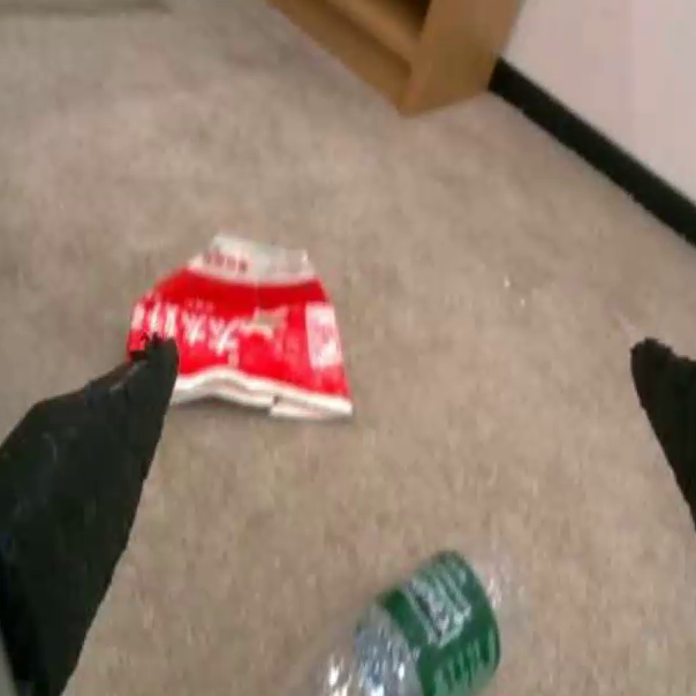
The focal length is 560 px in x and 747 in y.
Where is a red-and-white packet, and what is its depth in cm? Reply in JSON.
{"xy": [247, 311], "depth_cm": 41.2}
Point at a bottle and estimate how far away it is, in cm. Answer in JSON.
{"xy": [420, 651], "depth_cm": 26.2}
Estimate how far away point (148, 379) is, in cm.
11.1
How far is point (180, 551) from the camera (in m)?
0.32
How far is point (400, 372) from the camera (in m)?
0.48
